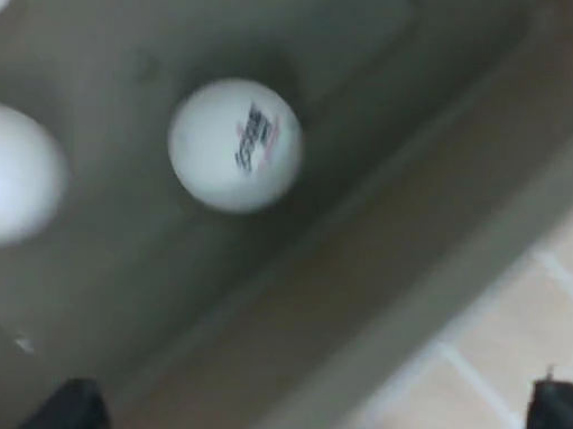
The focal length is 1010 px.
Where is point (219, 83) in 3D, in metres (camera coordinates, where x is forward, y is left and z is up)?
(0.297, 0.020, 0.039)

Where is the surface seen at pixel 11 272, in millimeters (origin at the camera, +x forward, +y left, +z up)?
(311, 84, -18)

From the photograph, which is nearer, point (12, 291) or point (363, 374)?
point (363, 374)

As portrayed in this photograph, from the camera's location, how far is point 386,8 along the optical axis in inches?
13.40

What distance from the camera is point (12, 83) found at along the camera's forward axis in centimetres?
31.6

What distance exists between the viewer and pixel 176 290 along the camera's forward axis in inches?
12.55

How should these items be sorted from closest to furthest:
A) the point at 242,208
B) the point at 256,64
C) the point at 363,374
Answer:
the point at 363,374, the point at 242,208, the point at 256,64

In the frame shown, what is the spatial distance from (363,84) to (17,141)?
0.116 meters

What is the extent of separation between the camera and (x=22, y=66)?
317mm

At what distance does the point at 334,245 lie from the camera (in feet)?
1.039

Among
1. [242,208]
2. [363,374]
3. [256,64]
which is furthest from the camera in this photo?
[256,64]

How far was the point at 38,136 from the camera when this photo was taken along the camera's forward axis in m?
0.293

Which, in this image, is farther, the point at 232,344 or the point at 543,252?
the point at 543,252

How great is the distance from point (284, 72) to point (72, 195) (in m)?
0.079

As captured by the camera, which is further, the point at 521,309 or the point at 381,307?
the point at 521,309

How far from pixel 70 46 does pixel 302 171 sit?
0.275ft

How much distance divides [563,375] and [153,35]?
0.578ft

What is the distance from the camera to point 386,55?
0.339 metres

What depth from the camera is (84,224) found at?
0.316 meters

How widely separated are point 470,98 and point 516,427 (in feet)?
0.364

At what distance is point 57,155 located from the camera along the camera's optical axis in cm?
30.0

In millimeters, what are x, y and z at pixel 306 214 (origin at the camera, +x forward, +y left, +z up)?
(329, -7, 0)

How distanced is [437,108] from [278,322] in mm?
100
